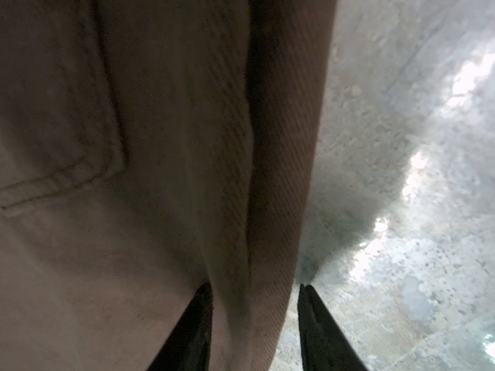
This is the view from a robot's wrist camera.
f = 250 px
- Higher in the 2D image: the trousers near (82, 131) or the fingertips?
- The trousers near (82, 131).
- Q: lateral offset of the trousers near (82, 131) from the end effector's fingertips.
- 4.6 centimetres left.
